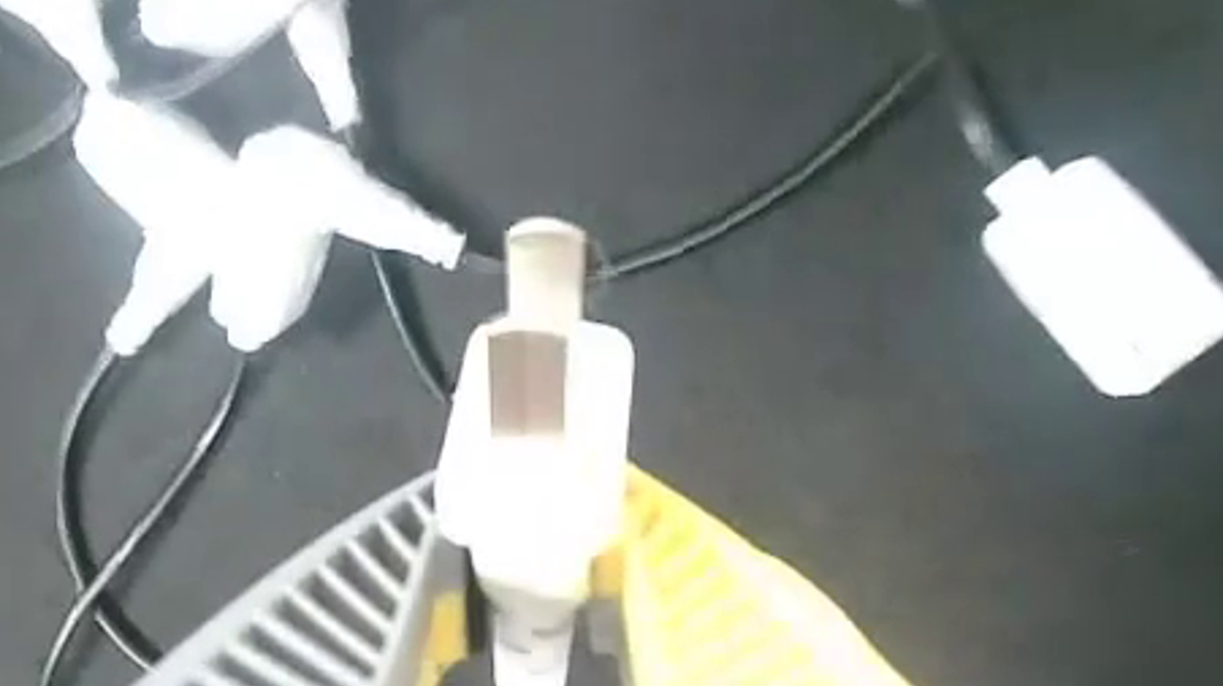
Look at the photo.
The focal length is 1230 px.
From this camera angle, which side of the white connector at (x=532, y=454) should you avoid searching to find the white plug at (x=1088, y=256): left or right? left
If someone named the wrong side of the white connector for the white plug from the camera's view, which side would a correction say: right or left? right
